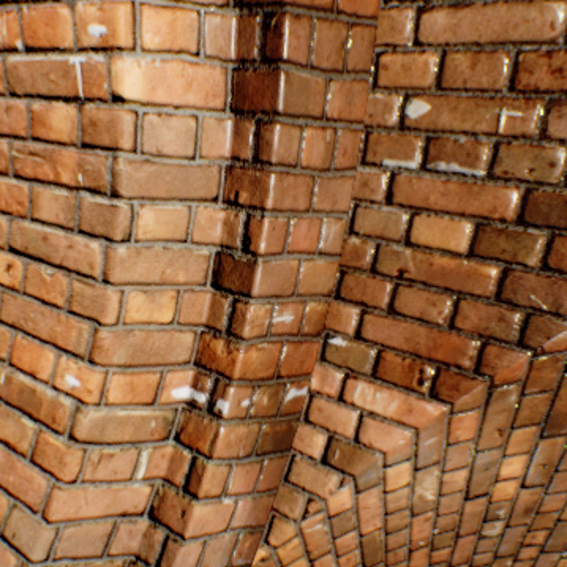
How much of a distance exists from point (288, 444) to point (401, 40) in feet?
3.60

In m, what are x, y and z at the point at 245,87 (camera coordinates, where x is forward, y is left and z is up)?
(1.08, 0.09, 0.41)

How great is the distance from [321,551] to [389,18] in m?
1.55

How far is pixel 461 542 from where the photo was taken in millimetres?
1967

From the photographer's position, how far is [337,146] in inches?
50.7

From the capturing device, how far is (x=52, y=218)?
1.02 metres

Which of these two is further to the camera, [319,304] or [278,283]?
[319,304]

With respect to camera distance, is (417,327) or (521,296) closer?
(521,296)

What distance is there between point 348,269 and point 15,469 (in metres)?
0.97

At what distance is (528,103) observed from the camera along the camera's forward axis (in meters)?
1.19

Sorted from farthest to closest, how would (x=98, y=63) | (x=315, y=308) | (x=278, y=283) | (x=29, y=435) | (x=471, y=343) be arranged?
(x=315, y=308)
(x=471, y=343)
(x=278, y=283)
(x=29, y=435)
(x=98, y=63)

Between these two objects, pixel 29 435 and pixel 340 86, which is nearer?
pixel 29 435

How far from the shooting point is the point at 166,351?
1112 millimetres

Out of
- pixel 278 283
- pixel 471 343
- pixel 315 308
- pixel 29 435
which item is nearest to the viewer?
pixel 29 435

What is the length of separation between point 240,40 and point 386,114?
0.45 metres

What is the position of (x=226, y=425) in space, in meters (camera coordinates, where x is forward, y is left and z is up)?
(1.16, 0.14, -0.34)

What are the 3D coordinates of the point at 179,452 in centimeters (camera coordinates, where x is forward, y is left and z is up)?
(118, 26, -41)

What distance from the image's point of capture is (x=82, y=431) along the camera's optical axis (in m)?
0.96

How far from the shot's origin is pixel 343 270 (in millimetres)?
1452

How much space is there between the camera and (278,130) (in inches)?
42.2

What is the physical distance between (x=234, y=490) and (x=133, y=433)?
0.34 metres

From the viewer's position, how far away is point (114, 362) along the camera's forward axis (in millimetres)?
992

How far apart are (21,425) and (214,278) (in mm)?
535
